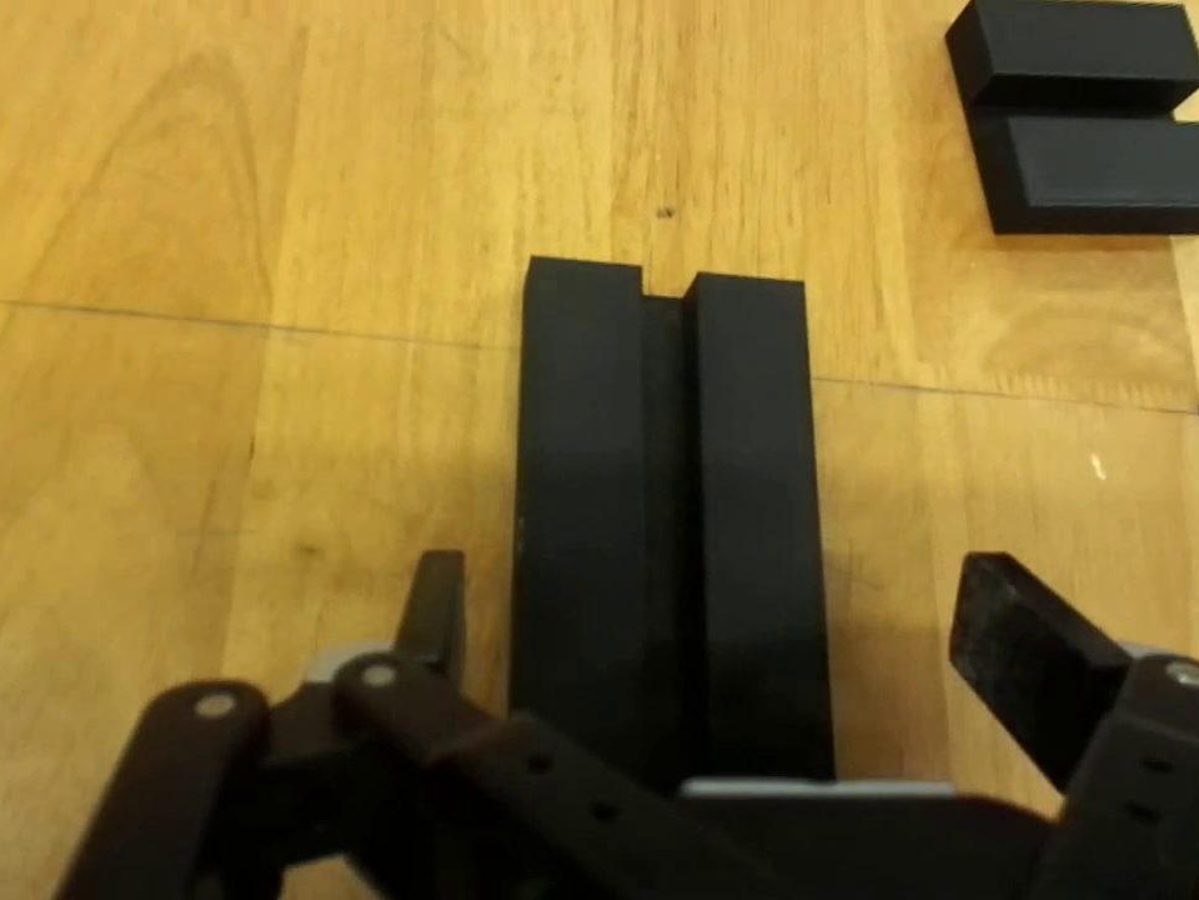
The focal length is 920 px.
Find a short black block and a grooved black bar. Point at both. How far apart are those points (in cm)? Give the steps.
Short black block: pixel (1083, 176), depth ≈ 22.9 cm
Grooved black bar: pixel (745, 310), depth ≈ 20.0 cm
Offset across the image ≈ 9.8 cm
Depth offset = 22.9 − 20.0 = 2.9 cm
Straight-line distance = √(offset across the image² + depth offset²) = √(9.8² + 2.9²) = 10.2 cm
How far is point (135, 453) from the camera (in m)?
0.192
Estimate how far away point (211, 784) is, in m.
0.090
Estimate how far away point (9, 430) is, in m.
0.190
